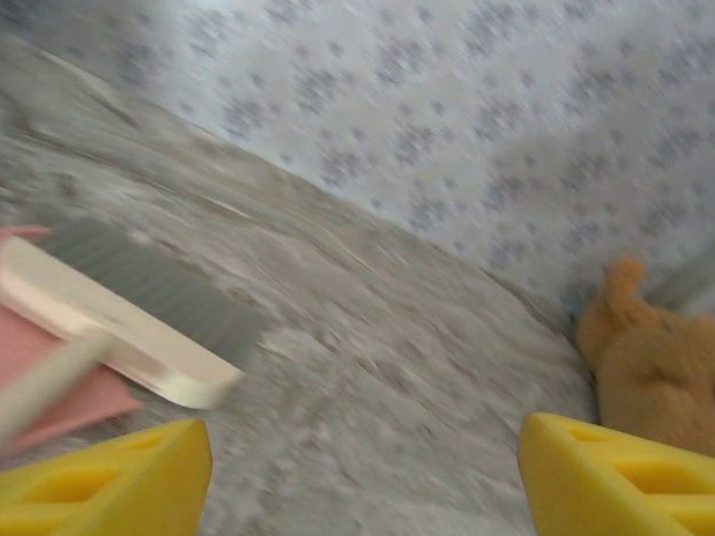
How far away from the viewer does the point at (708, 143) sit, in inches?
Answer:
About 18.0 in.
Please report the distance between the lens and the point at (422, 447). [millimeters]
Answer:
About 336 mm.
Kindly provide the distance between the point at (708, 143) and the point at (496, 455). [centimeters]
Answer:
About 38.6 cm.
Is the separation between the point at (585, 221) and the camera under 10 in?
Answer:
No.
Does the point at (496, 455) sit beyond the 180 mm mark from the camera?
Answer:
Yes.
